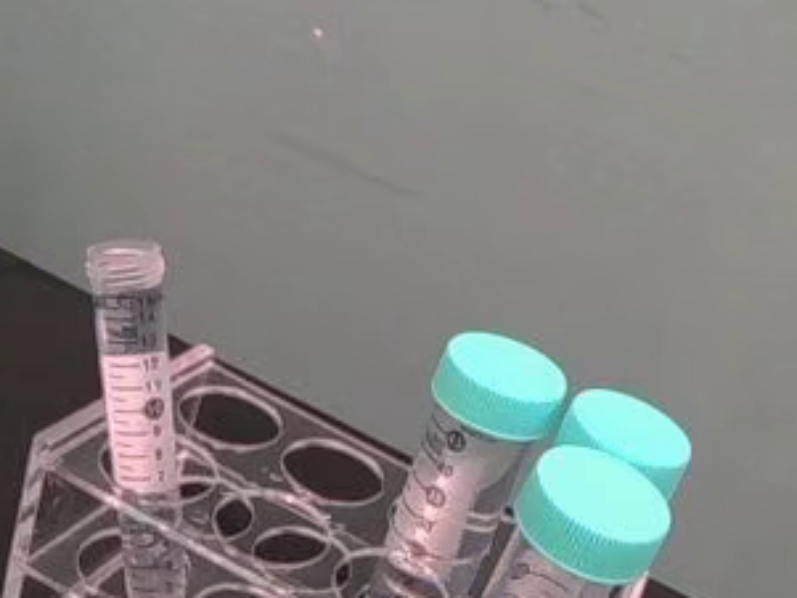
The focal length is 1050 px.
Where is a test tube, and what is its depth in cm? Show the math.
Pixel: (125, 268)
Edge pixels: (110, 452), (176, 445)
Span in the image = √((176 − 110)² + (452 − 445)²) = 66 px
Physical span ≈ 1.6 cm
Depth = focal length × physical span ÷ span in the image = 1050 × 1.6 ÷ 66 = 25.5 cm
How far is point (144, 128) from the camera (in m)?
0.851
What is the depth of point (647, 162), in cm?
74.5
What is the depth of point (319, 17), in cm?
77.6
